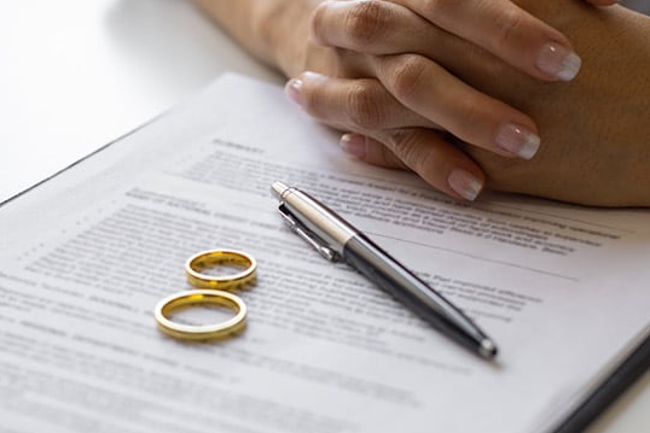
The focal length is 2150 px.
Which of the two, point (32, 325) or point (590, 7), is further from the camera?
Point (590, 7)

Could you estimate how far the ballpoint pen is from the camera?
71.3cm

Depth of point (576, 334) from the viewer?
68.6cm

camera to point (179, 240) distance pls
74.5cm

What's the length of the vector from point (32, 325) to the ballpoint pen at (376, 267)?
11.6cm

